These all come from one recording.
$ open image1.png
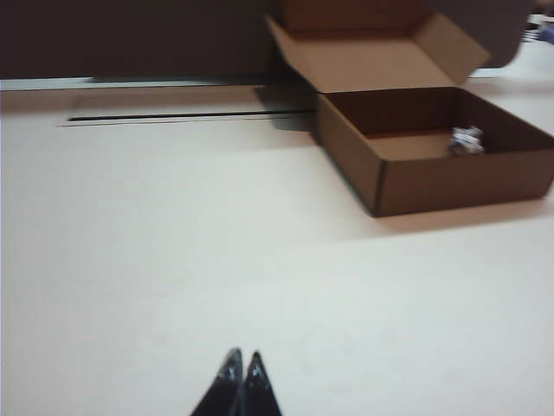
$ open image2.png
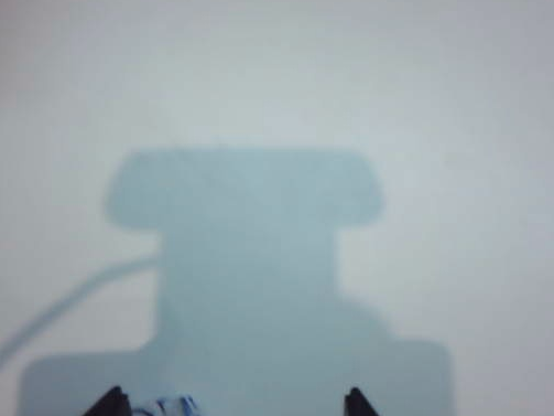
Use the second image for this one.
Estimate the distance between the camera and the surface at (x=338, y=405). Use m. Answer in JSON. {"answer_m": 0.149}
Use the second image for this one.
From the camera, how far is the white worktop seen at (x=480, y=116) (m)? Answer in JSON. {"answer_m": 0.179}
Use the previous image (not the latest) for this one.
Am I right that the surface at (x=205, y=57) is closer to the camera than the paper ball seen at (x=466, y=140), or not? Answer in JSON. {"answer": false}
